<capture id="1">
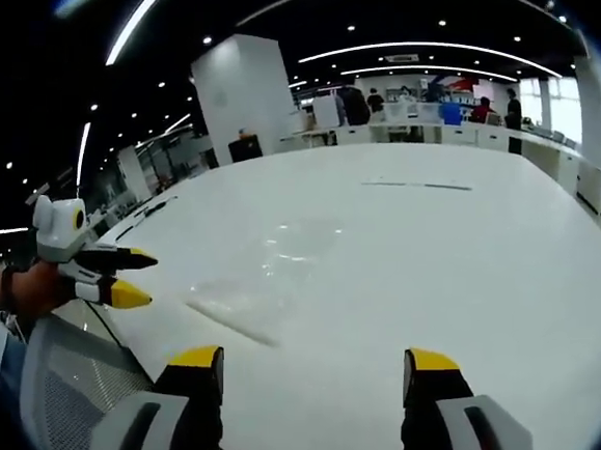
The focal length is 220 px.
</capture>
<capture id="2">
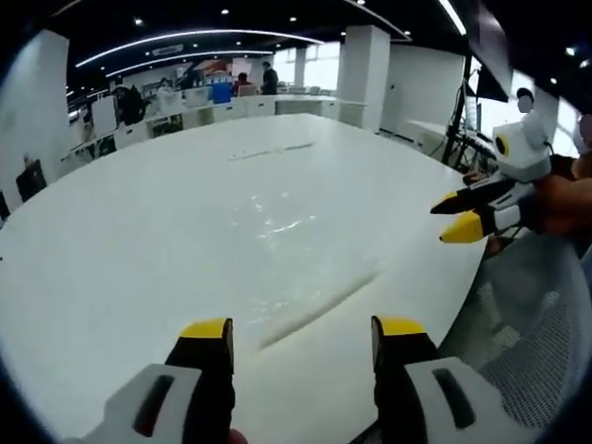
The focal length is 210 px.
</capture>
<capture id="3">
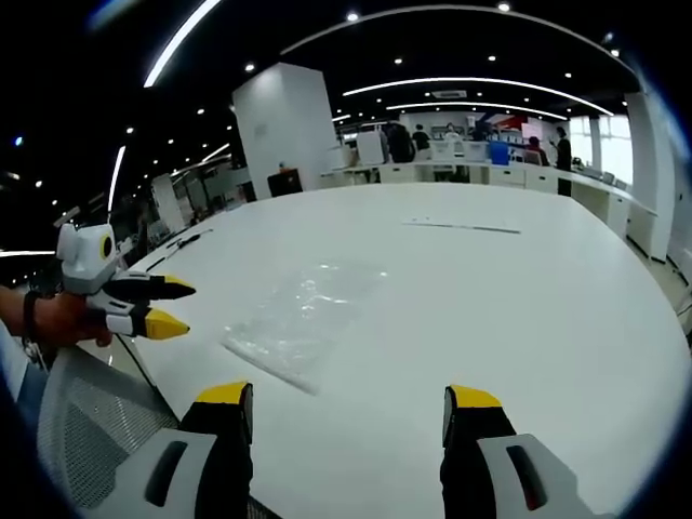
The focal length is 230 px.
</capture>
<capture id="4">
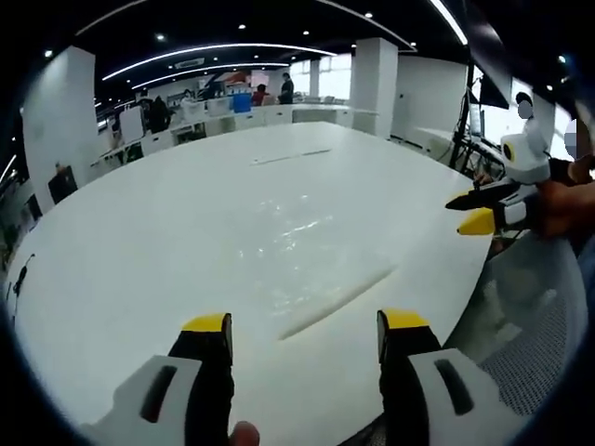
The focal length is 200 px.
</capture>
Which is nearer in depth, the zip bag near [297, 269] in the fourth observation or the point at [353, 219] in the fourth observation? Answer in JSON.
{"answer": "zip bag near [297, 269] in the fourth observation"}
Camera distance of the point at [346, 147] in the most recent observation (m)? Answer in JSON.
{"answer_m": 0.725}
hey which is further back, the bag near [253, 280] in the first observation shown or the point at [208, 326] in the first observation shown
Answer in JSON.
{"answer": "bag near [253, 280] in the first observation shown"}
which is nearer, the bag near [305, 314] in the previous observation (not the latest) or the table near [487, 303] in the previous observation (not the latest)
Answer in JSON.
{"answer": "table"}
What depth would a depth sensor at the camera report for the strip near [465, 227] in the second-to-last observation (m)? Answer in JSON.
{"answer_m": 0.471}
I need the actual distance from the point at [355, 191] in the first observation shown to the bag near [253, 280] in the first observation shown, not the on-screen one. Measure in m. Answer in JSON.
{"answer_m": 0.329}
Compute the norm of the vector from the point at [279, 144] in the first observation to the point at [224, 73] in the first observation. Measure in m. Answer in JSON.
{"answer_m": 1.285}
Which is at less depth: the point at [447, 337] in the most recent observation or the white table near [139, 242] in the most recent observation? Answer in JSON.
{"answer": "point at [447, 337] in the most recent observation"}
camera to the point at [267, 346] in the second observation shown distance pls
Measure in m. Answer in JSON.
{"answer_m": 0.174}
